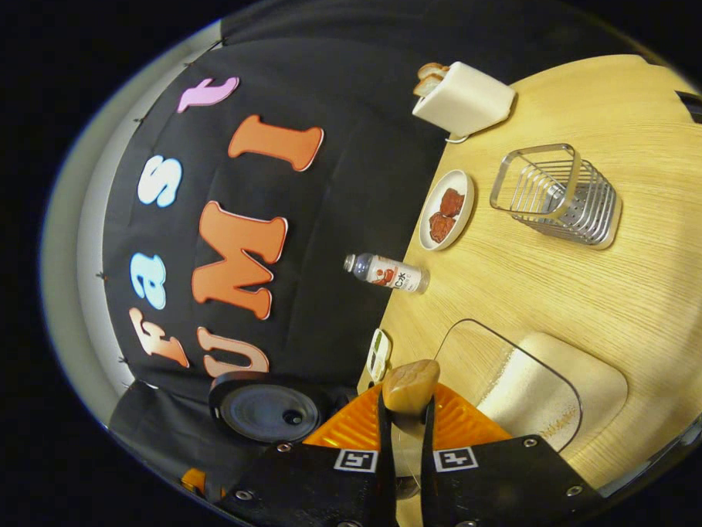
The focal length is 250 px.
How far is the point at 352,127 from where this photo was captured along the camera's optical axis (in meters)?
0.613

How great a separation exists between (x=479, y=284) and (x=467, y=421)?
29.7cm

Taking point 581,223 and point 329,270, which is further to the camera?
point 329,270

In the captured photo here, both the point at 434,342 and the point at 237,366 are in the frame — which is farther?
the point at 237,366

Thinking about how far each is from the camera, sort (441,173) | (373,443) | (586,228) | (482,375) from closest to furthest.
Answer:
(373,443)
(586,228)
(482,375)
(441,173)

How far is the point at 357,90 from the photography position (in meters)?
0.576

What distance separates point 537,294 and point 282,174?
0.675 metres

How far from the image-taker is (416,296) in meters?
0.549

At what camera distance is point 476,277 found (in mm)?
339

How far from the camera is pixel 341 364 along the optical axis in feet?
2.685

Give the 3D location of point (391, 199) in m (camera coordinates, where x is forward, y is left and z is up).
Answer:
(0.679, -0.111, 0.208)

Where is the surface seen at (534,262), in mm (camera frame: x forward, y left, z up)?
(226, -209, 4)

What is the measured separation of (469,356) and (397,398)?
26.8cm

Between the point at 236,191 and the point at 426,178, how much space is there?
1.842ft

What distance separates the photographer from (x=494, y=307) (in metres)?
0.280

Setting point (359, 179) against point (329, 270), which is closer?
point (359, 179)

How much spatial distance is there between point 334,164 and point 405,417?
68.3 cm

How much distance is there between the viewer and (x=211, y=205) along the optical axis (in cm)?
65.3

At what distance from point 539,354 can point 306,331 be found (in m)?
0.702

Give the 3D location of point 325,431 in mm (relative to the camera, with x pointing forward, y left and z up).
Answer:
(74, 14, -72)

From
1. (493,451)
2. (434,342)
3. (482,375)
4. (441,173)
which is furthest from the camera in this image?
(441,173)

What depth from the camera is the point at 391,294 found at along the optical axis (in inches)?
29.93

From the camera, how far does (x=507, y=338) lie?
239mm
